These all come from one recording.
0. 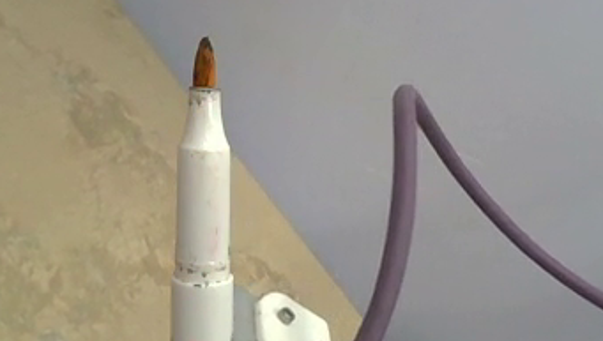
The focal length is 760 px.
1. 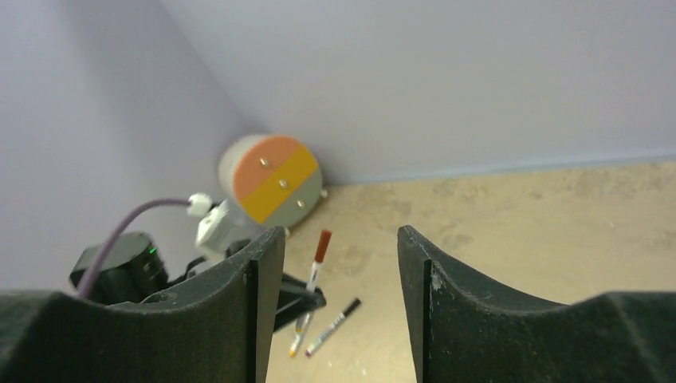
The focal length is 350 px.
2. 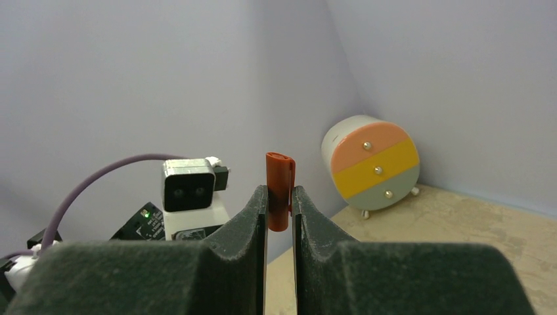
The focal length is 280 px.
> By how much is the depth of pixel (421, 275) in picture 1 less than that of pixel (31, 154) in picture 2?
19.6 inches
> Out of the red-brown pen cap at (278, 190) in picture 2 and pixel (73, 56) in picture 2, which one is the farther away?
pixel (73, 56) in picture 2
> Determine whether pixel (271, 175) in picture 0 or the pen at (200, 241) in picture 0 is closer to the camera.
the pen at (200, 241) in picture 0
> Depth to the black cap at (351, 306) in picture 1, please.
26.3 inches
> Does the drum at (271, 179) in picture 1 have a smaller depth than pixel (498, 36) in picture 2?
no
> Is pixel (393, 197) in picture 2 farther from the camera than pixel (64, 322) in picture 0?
yes
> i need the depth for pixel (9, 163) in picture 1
24.7 inches
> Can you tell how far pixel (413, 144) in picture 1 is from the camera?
32.5 inches
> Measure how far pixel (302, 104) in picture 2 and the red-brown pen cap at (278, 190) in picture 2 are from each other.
28.6 inches
